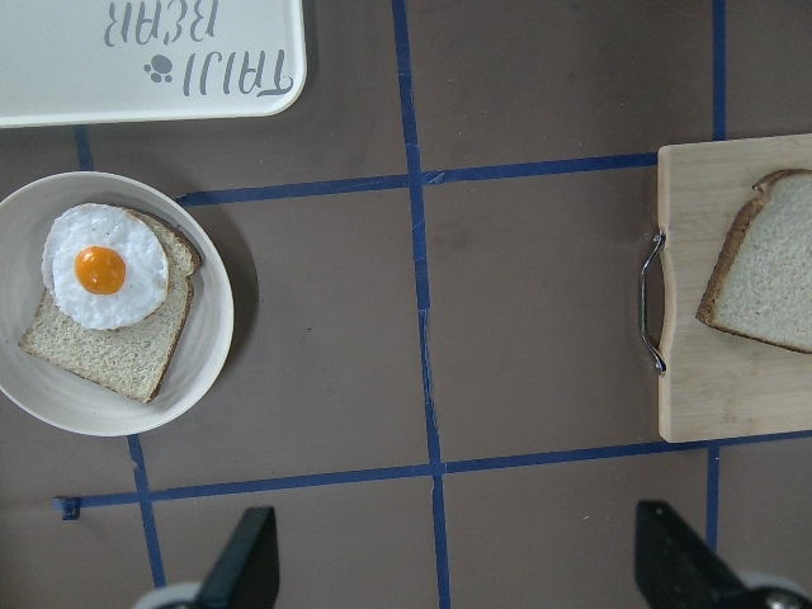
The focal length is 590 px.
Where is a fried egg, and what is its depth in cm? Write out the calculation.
Position in the image: (105, 269)
Edge pixels: (105, 204), (105, 329)
Apparent span = 329 - 204 = 125 px
Physical span ≈ 9.1 cm
Depth = focal length * physical span / apparent span = 590 * 9.1 / 125 = 43.0 cm
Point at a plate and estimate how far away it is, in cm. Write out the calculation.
Position in the image: (60, 399)
Edge pixels: (116, 175), (116, 435)
Apparent span = 435 - 175 = 260 px
Physical span ≈ 19.7 cm
Depth = focal length * physical span / apparent span = 590 * 19.7 / 260 = 44.7 cm
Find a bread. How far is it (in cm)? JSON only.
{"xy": [128, 358], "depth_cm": 45.0}
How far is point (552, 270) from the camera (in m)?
0.47
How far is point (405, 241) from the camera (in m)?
0.46
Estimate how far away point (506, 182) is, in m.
0.45
